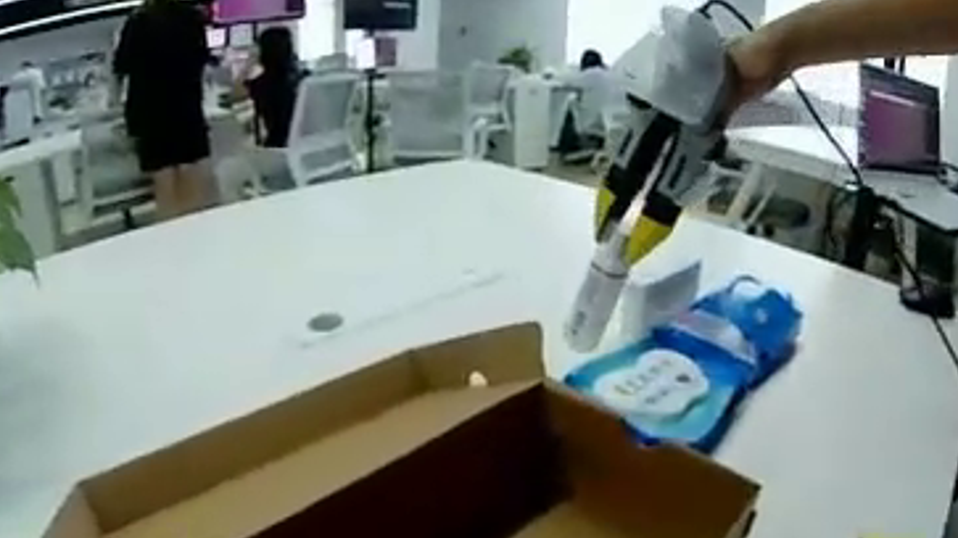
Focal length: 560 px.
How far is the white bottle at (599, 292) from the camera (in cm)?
49.7
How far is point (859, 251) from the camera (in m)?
1.170
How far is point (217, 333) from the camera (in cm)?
53.5
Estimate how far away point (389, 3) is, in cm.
345.8
